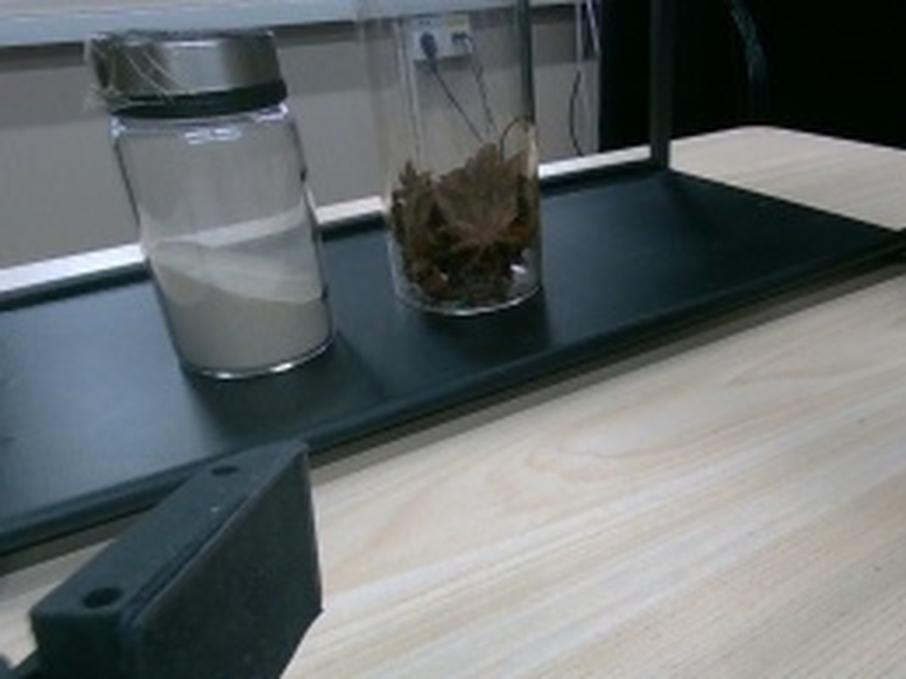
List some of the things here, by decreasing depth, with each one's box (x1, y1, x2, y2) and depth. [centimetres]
1. glass jar with dried leaves: [360, 0, 542, 315]; 26.8 cm
2. glass jar with white powder: [87, 32, 332, 378]; 22.9 cm

